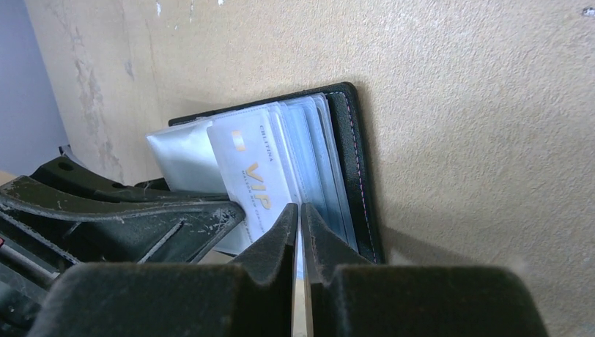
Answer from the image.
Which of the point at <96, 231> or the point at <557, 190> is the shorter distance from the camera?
The point at <557, 190> is closer to the camera.
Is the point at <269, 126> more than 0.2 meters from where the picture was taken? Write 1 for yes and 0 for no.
0
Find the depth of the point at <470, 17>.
Somewhere near 0.092 meters.
